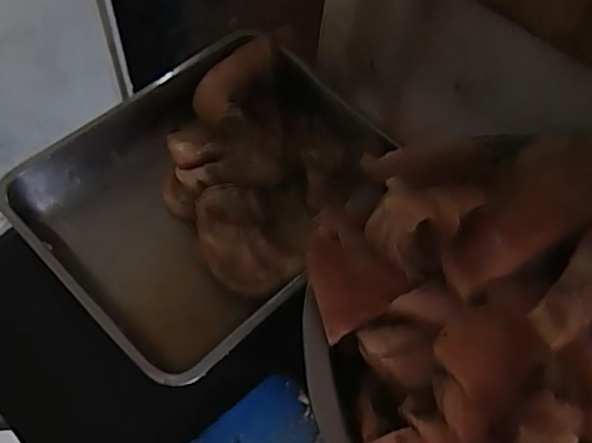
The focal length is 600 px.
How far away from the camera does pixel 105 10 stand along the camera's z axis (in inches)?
57.60

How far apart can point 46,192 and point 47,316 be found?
15.7 centimetres

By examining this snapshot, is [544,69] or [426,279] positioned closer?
[426,279]

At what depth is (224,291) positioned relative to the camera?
0.707 meters

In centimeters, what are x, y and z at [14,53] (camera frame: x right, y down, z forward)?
(-58.2, -34.6, 123.9)

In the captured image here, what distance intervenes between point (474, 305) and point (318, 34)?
531 millimetres

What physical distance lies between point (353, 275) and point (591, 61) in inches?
12.80

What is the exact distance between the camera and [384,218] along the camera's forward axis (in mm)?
551

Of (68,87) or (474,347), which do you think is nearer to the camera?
(474,347)

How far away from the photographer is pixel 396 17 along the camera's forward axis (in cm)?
80.9

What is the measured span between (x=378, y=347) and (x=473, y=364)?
90 millimetres

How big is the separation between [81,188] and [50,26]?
675mm

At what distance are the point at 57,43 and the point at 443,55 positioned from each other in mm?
906

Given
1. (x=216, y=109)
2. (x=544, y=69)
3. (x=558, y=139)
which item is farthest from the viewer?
(x=216, y=109)

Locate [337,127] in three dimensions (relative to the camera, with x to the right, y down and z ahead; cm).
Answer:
(5.5, -12.3, 79.6)

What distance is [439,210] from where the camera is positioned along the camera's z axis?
519 mm

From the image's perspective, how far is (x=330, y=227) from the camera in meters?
0.600

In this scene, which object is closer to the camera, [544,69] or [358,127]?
[544,69]

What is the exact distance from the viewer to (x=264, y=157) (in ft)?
2.522

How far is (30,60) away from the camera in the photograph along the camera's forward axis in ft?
4.206

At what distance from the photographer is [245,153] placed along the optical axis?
2.510 feet

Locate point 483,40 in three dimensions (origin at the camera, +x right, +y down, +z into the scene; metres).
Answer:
(0.232, -0.223, 0.757)

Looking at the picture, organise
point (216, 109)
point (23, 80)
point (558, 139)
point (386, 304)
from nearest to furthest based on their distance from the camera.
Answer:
1. point (386, 304)
2. point (558, 139)
3. point (216, 109)
4. point (23, 80)
